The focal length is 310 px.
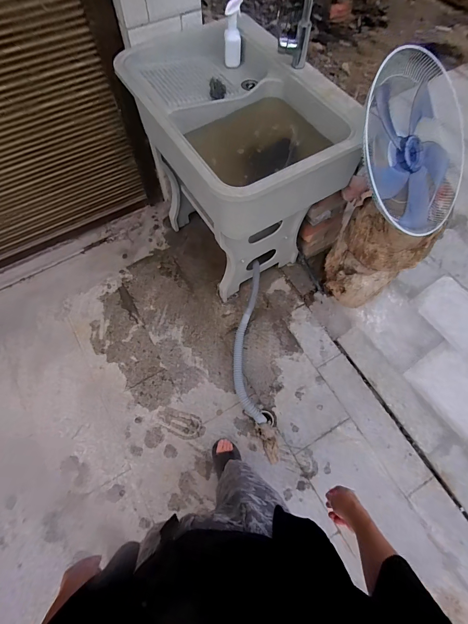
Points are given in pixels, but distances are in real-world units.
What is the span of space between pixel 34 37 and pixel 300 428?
1.63 metres

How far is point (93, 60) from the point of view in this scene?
1.03 meters

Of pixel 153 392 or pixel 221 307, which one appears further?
pixel 221 307

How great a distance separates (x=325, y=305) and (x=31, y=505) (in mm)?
1449

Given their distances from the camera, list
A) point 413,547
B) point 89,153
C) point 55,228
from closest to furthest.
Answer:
point 413,547, point 89,153, point 55,228

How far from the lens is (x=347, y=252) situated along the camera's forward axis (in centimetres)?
128.6

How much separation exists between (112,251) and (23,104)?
2.105 ft

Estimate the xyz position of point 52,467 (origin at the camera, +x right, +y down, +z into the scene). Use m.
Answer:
(-0.705, 0.604, 1.191)

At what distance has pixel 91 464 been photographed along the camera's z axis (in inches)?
47.17

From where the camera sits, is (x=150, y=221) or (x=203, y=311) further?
(x=150, y=221)

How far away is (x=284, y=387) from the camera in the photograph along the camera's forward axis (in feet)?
4.41

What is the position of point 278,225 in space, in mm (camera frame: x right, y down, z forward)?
(180, -344, 1226)

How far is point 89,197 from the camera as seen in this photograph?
1.49 m

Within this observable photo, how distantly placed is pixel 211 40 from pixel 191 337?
1.15 meters

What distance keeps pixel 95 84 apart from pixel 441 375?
1.85 m

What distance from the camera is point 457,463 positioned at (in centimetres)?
120.7

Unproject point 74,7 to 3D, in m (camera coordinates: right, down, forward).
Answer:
(-0.476, -0.907, 0.913)

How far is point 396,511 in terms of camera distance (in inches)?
45.57

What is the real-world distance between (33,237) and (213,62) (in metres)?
1.11

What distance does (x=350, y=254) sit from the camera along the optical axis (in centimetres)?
126.7

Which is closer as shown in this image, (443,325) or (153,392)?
(153,392)

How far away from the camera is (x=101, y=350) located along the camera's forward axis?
4.492 feet

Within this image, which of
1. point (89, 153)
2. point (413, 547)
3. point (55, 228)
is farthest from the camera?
point (55, 228)
